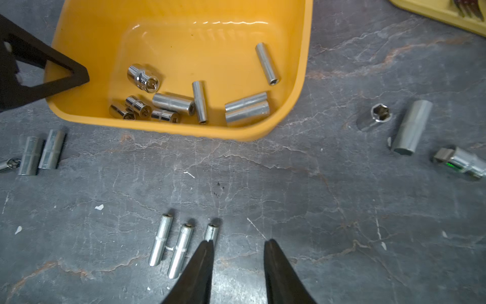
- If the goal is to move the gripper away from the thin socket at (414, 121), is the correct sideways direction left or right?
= left
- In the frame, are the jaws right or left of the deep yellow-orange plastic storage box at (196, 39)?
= right
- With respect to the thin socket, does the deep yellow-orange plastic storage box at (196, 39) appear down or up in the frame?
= up
